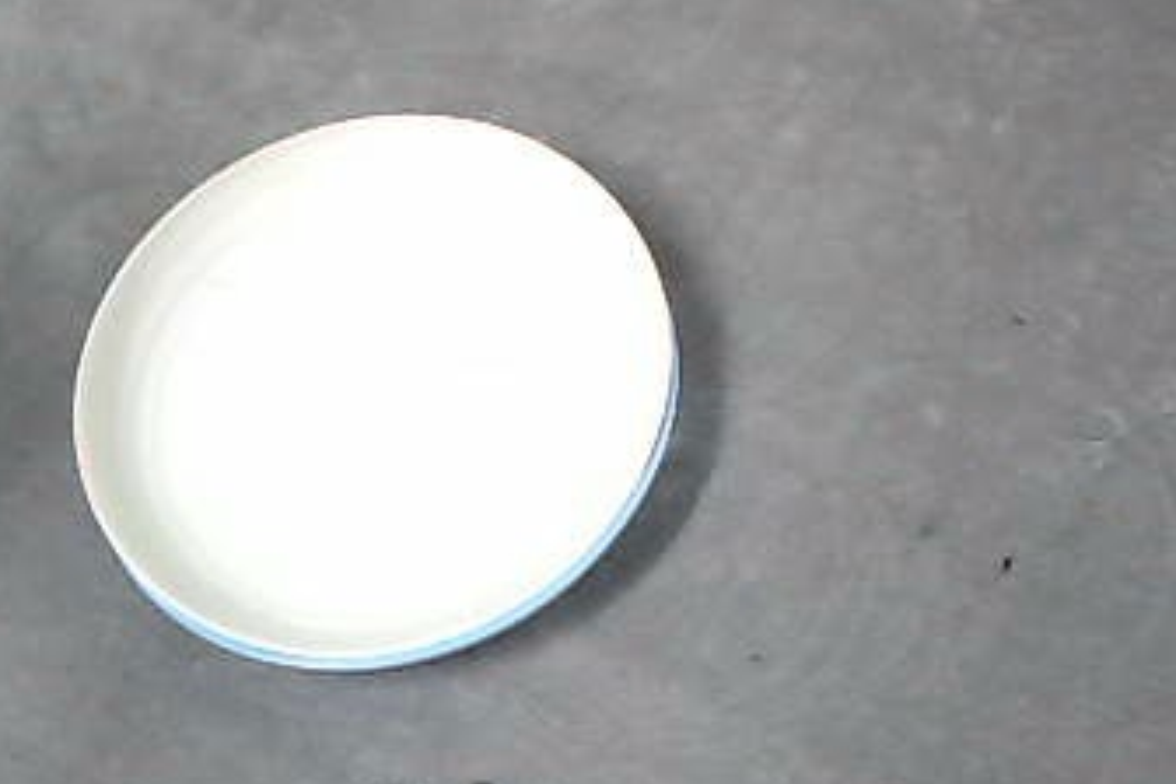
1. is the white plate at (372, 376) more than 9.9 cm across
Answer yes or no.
Yes.
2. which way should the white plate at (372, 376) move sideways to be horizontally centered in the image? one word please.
Right.
